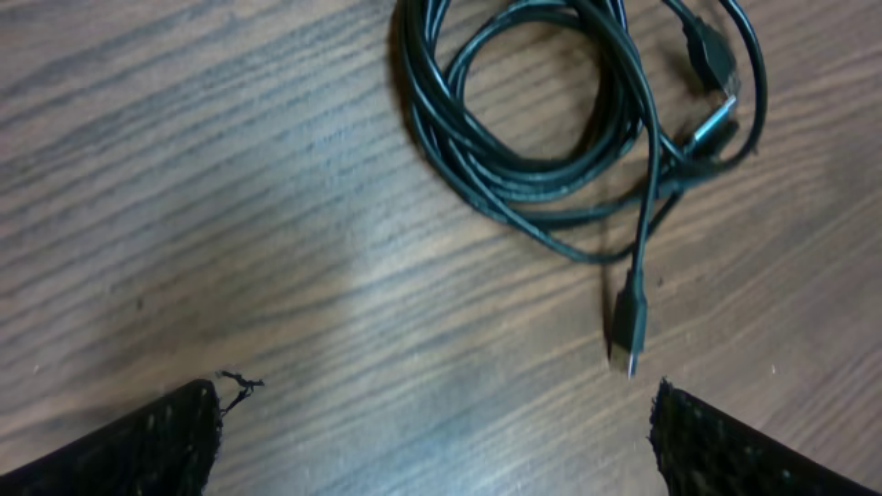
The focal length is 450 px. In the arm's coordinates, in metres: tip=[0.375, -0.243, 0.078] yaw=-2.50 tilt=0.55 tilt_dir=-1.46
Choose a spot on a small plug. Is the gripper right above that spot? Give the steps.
Small plug: pixel (629, 316)
Where the gripper would land: (374, 335)
Offset right in the picture: about 0.108 m
Offset up in the picture: about 0.006 m
Picture right, in the arm's axes = (cos(yaw), sin(yaw)) = (cos(-2.50), sin(-2.50)) = (-0.801, -0.598)
Picture up, in the arm's axes = (-sin(yaw), cos(yaw)) = (0.598, -0.801)
Move = offset right * picture right + offset up * picture up = 0.108 * (-0.801, -0.598) + 0.006 * (0.598, -0.801) = (-0.083, -0.069) m
New position = tip + move = (0.375, -0.243) + (-0.083, -0.069) = (0.292, -0.312) m
Length of the move = sqrt((-0.083)^2 + (-0.069)^2) = 0.108 m
Lined up (within 0.02 m)? 0.108 >= 0.02, so no
